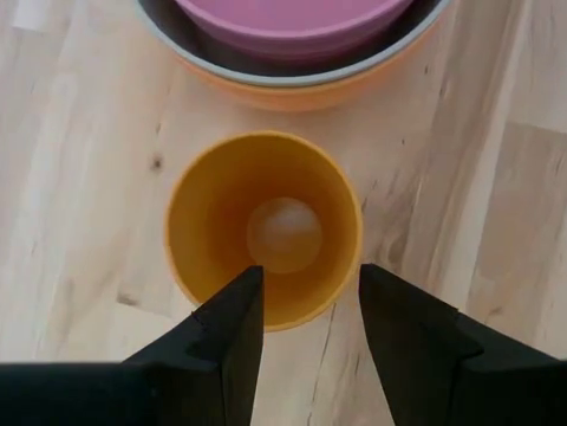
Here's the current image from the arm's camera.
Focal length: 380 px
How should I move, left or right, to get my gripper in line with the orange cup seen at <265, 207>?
left
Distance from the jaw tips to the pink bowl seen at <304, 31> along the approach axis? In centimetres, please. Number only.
7.7
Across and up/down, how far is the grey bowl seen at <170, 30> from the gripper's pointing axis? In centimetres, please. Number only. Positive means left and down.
[6.2, -7.7]
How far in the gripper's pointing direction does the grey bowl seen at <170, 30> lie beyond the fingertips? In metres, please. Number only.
0.104
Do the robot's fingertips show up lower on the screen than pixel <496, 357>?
no
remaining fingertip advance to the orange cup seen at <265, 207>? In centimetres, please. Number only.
14.3
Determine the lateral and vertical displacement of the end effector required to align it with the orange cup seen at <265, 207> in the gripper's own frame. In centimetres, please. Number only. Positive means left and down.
[2.0, 2.5]
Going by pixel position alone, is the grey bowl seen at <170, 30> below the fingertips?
no
